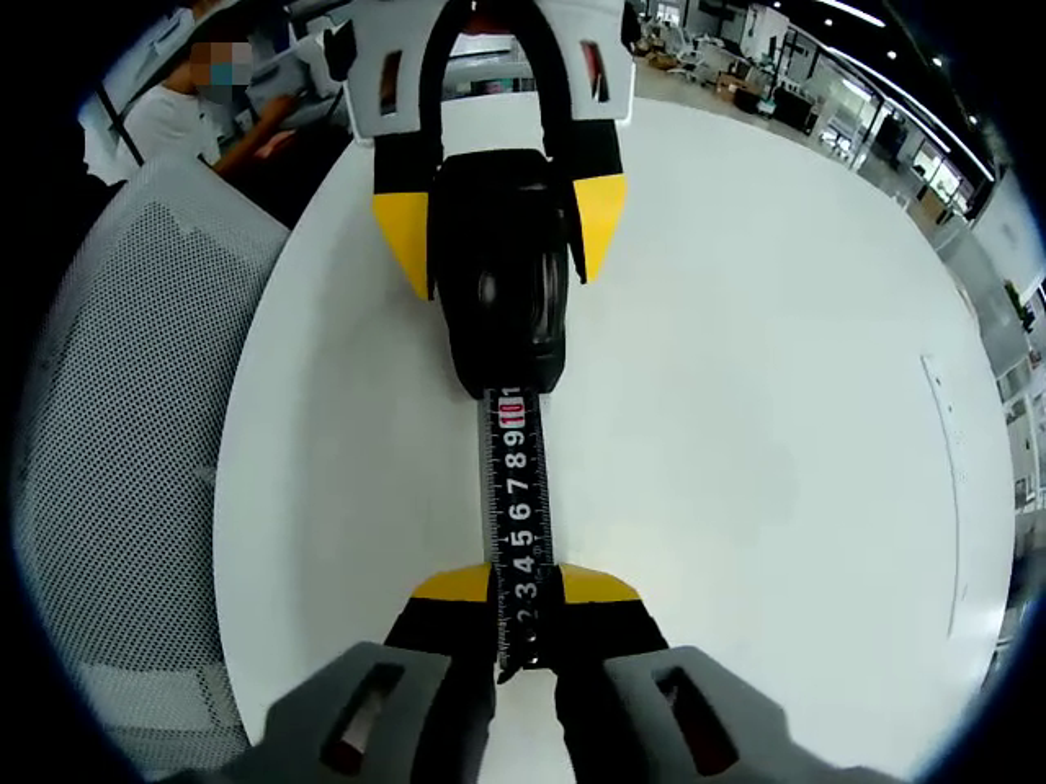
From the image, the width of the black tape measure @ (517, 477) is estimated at 22 mm.
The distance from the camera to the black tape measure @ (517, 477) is 126 mm.
